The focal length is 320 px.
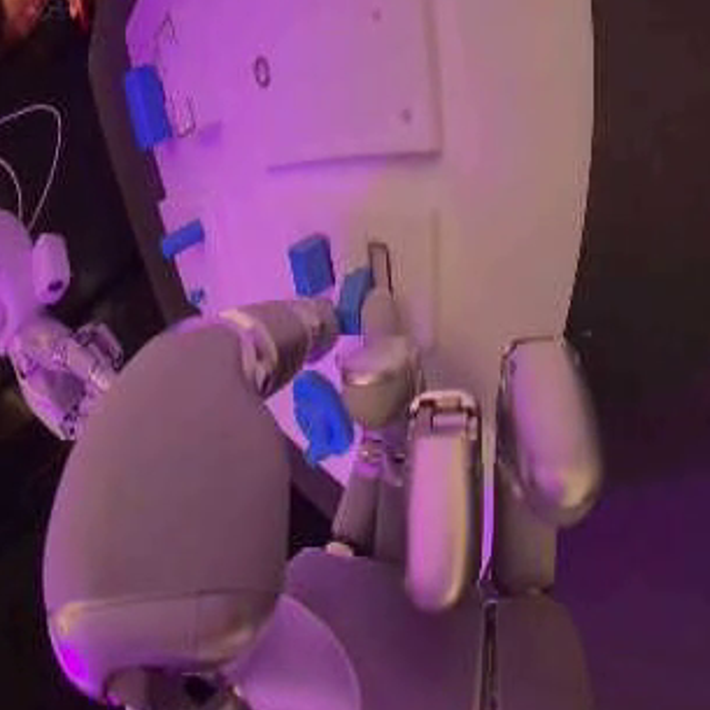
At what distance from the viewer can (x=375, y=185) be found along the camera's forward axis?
0.126 meters

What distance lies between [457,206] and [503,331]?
41 millimetres

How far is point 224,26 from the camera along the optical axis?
0.128m

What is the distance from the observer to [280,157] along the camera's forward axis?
14.8 cm

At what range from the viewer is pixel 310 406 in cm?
23.1

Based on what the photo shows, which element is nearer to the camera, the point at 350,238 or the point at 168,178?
the point at 350,238

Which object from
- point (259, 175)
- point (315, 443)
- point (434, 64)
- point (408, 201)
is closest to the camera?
point (434, 64)

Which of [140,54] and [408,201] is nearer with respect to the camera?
[408,201]

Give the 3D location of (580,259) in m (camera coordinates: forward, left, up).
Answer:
(0.087, -0.073, 0.025)

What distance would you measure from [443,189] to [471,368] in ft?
0.198

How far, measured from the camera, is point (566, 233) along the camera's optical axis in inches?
3.40

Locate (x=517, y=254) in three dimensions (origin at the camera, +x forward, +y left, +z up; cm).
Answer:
(10.0, -5.6, 2.8)

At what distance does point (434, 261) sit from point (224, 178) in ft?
0.526

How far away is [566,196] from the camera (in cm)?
8.2

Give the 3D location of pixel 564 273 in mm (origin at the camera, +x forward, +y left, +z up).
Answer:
(92, -69, 22)

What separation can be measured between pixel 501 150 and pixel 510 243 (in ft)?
0.083

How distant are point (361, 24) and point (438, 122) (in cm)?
4.1

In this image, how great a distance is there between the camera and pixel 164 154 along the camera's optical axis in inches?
10.30

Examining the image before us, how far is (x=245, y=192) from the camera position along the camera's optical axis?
188mm

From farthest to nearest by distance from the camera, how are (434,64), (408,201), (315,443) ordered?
(315,443) → (408,201) → (434,64)

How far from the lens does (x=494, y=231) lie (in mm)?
103

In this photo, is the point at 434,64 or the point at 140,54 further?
the point at 140,54
